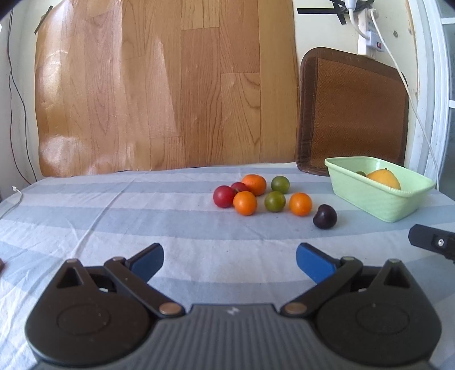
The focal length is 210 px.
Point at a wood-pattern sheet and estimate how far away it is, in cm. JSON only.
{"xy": [165, 85], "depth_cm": 42.5}
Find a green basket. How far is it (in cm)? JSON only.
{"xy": [378, 199], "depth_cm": 23.6}
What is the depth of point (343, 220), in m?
0.251
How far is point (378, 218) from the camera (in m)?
0.250
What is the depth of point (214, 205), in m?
0.294
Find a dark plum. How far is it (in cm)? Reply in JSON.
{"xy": [325, 216], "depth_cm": 22.6}
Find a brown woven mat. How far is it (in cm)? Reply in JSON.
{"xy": [353, 111], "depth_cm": 44.4}
